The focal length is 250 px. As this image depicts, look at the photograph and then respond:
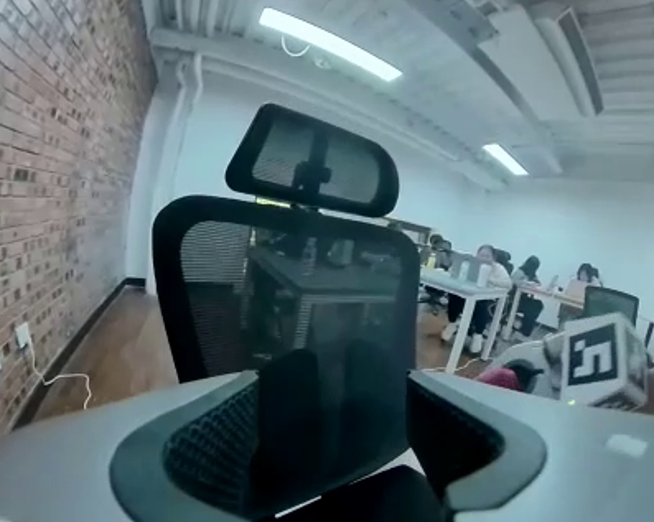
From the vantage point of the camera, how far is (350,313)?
1.500 ft

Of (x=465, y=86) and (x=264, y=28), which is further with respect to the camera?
(x=465, y=86)

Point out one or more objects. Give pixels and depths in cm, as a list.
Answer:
- headrest (317, 158): 46.1 cm

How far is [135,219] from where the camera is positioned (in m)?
2.249

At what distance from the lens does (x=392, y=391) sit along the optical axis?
1.516 feet

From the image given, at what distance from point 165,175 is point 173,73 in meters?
1.220

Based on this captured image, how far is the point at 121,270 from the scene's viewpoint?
7.005ft

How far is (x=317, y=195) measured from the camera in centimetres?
48.1

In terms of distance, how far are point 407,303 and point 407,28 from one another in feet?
8.304

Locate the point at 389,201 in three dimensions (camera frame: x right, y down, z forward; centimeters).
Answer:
(13.5, -12.8, 51.6)

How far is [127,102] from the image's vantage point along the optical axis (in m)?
1.494

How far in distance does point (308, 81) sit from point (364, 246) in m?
2.497

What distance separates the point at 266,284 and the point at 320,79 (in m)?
2.710

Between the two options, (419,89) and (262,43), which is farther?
(419,89)

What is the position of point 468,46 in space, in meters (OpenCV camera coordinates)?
(1.162, -1.761, 1.477)

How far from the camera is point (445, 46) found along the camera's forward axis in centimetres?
167.5

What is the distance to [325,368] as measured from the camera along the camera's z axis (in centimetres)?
39.9
